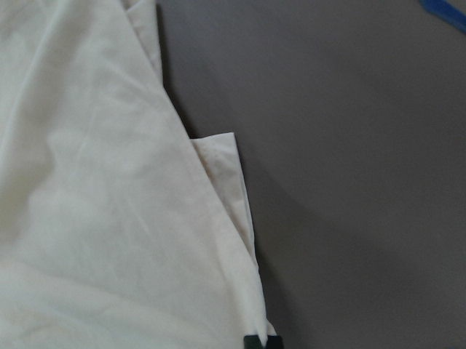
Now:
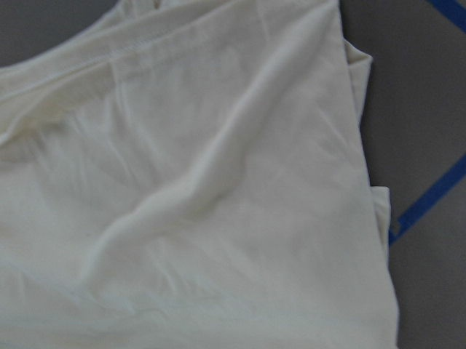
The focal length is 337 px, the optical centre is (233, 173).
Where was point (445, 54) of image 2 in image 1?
out of view
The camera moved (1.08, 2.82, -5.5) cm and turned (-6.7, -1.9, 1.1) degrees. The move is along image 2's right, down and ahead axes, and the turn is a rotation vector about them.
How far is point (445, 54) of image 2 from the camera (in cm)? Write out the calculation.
Match in image 1: out of view, so can't triangulate
Estimated depth ≈ 21.1 cm
